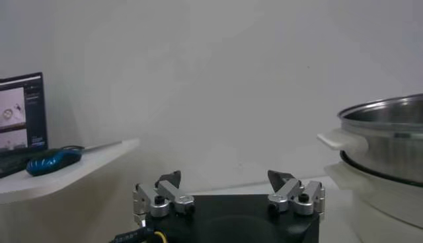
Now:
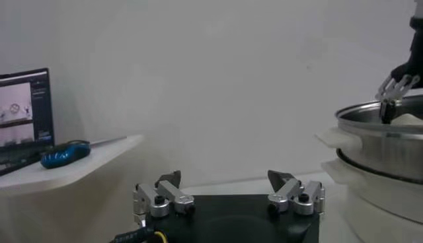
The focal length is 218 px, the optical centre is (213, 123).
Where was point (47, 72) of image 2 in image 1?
[41, 76]
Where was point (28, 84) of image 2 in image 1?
[21, 89]
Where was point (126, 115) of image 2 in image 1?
[122, 119]
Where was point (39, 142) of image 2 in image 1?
[32, 148]
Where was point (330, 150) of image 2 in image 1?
[334, 152]
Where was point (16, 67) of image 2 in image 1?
[11, 72]
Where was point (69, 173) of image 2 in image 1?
[54, 181]
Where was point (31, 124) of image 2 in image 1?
[24, 130]
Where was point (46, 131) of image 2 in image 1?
[40, 137]
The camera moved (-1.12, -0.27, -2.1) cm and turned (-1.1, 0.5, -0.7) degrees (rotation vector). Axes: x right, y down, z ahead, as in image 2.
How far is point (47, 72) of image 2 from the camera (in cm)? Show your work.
In image 1: (41, 76)
Lens distortion: small
Without the rotation = (41, 76) rotated by (1.1, -0.5, 0.7) degrees = (38, 69)
Parallax in x = 38 − 47 = -9 px, too small to triangulate
Depth ≈ 67.1 cm
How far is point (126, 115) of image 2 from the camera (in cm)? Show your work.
In image 1: (122, 119)
Lens distortion: small
Without the rotation = (122, 119) rotated by (1.1, -0.5, 0.7) degrees = (120, 114)
Parallax in x = 120 − 126 = -6 px, too small to triangulate
Depth ≈ 72.5 cm
